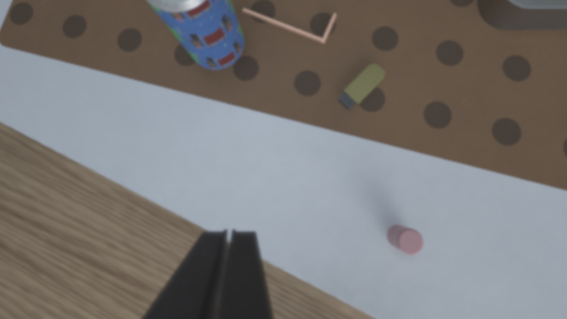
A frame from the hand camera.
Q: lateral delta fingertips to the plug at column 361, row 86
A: Should be 9.3 cm right.
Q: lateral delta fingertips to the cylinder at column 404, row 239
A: Should be 11.0 cm right.
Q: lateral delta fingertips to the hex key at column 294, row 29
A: Should be 3.3 cm right.
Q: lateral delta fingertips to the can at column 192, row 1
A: Should be 3.9 cm left.
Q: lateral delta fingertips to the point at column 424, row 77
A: Should be 15.2 cm right.
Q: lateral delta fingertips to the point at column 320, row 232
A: Should be 5.3 cm right.
